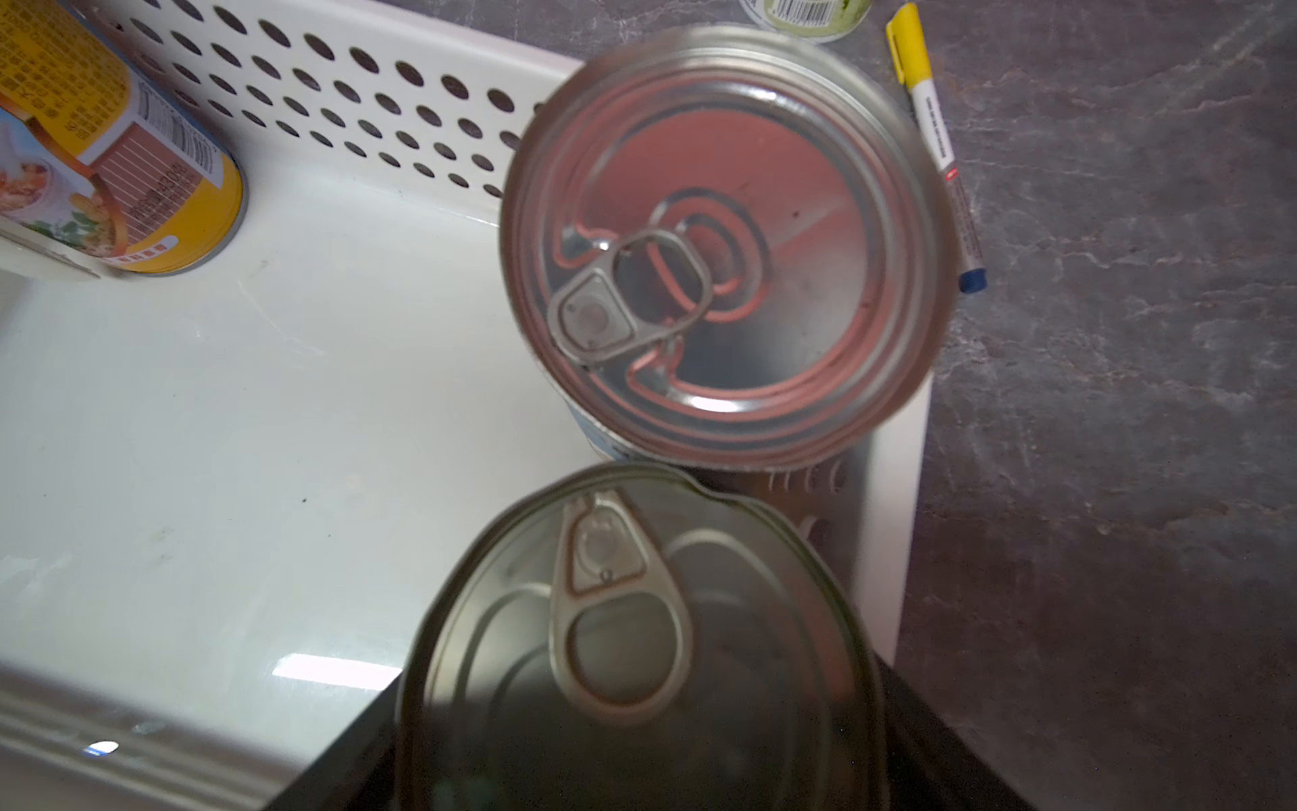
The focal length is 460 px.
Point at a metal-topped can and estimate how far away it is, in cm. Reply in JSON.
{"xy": [731, 257], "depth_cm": 8.9}
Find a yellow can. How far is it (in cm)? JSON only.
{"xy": [119, 178], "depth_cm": 15.5}
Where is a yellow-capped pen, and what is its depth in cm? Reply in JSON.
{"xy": [907, 43], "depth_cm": 22.5}
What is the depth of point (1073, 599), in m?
0.186
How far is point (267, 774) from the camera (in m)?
0.161
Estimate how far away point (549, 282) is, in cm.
8.6
